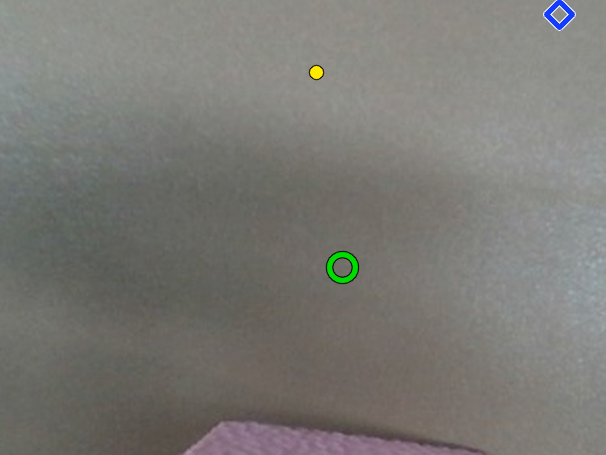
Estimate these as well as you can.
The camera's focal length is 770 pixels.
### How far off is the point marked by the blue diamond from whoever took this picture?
That's 16.2 centimeters.

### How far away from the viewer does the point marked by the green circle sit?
The depth is 16.9 centimeters.

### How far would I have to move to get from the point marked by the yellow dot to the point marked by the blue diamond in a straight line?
It comes to 5.3 centimeters.

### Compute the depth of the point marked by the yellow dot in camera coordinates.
The point marked by the yellow dot sits about 17.0 centimeters away.

